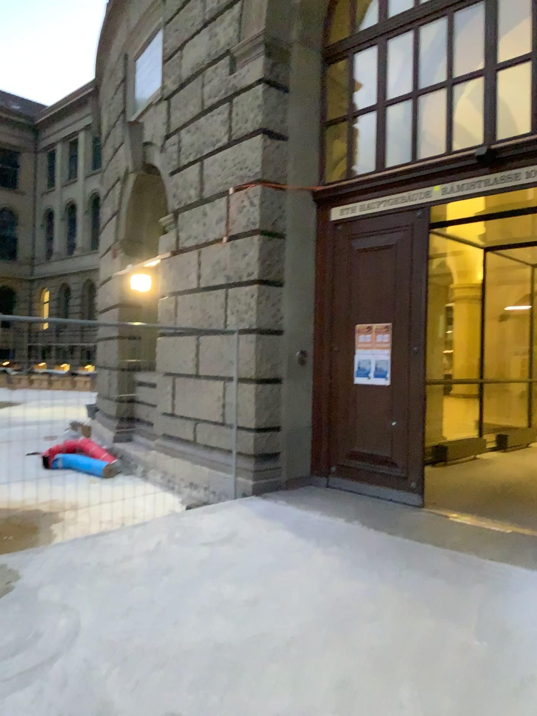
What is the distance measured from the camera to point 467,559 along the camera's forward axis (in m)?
4.16

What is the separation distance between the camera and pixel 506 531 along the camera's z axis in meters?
4.77

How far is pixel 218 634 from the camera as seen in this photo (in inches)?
122

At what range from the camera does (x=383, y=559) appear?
13.5 feet

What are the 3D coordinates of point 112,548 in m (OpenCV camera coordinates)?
(-1.10, 1.41, 4.22)

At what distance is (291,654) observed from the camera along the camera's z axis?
113 inches

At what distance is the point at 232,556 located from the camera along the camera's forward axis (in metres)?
4.13

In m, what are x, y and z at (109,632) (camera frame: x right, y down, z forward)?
(-0.83, 1.48, 3.13)

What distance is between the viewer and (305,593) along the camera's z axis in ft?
11.8

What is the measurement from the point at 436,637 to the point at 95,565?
2.22m

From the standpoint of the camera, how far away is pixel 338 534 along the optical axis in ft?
14.9

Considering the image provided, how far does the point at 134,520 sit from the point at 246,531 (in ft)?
3.22

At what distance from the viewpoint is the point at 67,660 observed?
2811 mm

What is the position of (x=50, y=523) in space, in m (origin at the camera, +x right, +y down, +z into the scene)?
(-1.65, 1.31, 4.52)
